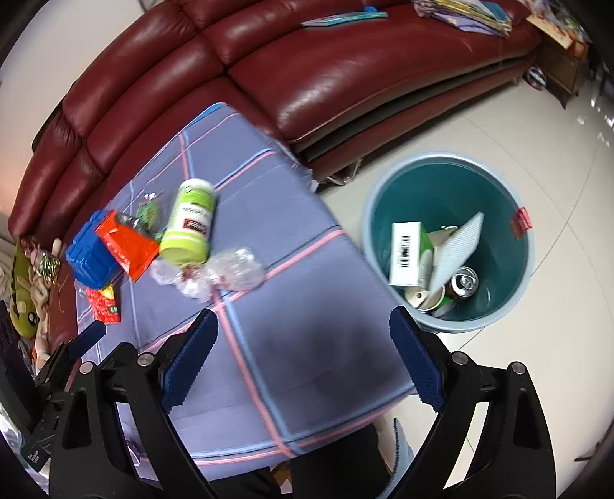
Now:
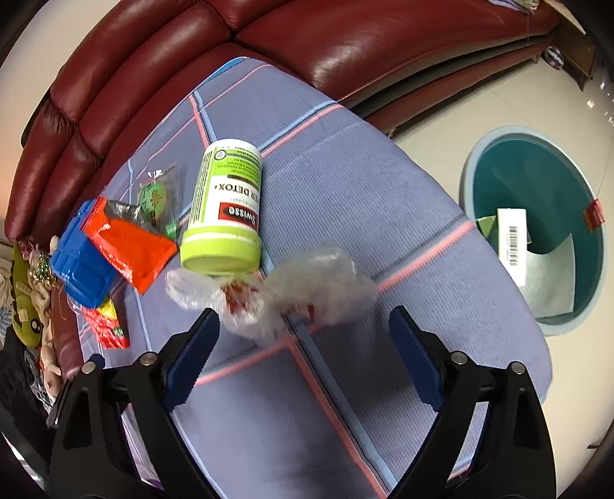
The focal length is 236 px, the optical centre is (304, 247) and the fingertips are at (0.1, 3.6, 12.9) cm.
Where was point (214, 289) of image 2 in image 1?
[178, 272]
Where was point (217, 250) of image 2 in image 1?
[179, 245]
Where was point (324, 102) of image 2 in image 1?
[263, 149]
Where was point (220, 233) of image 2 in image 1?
[181, 236]
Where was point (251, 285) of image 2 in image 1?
[196, 266]
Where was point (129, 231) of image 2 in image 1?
[130, 235]
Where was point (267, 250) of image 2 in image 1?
[213, 249]
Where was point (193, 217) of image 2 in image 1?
[169, 226]
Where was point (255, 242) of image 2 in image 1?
[203, 242]
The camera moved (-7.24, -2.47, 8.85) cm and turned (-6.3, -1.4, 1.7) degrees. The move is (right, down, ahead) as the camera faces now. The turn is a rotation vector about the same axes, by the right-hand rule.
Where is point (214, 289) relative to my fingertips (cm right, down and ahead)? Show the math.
Match in image 1: (178, 272)
Lens distortion: noticeable, but triangulation still works here
Corrected for the turn = (178, 272) rotated by (6.3, 1.4, -1.7) degrees = (186, 249)
Parallax in y = 249 - 289 = -40 px
Pixels from centre = 249 - 247 = 2 px
Depth = (focal length × move down - pixels from centre × move ahead) / parallax = (236 × (-2.47) - 2 × 8.85) / (-40) = (-582.92 - 17.7) / (-40) = -600.62 / (-40) = 15.0 cm
Right of the camera ≈ -6.1 cm
Down from the camera ≈ 2.9 cm
Offset = (right, down, depth) - fingertips = (-6.1, 2.9, 15.0) - (0.1, 3.6, 12.9) = (-6.2, -0.7, 2.1) cm
Between the fingers? no
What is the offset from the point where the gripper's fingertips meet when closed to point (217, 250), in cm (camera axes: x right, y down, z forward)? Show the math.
Match in image 1: (179, 245)
Lens distortion: too large to triangulate
Estimated depth ≈ 13.3 cm
Right of the camera ≈ -5.1 cm
Down from the camera ≈ 0.2 cm
Offset = (right, down, depth) - fingertips = (-5.1, 0.2, 13.3) - (0.1, 3.6, 12.9) = (-5.2, -3.4, 0.4) cm
Between the fingers? no
